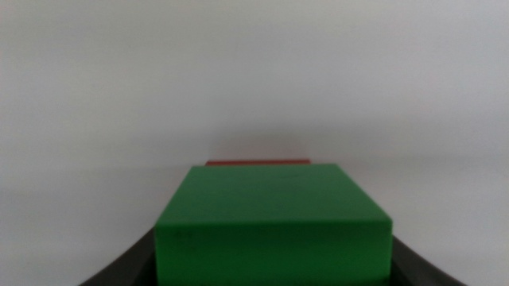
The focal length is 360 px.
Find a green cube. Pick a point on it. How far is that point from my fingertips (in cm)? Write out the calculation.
Where the fingertips would meet: at (271, 241), depth: about 11.9 cm
Green cube: at (267, 225), depth: about 8.0 cm
Ahead = object depth - fingertip depth = 8.0 - 11.9 = -3.9 cm
Right of the fingertips: about -0.3 cm
Down from the fingertips: about -1.4 cm
Straight-line distance = sqrt(ahead^2 + right^2 + down^2) = sqrt((-3.9)^2 + (-0.3)^2 + (-1.4)^2) = 4.2 cm
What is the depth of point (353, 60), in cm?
17.5
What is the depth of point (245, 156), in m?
0.177
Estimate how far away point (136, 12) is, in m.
0.167
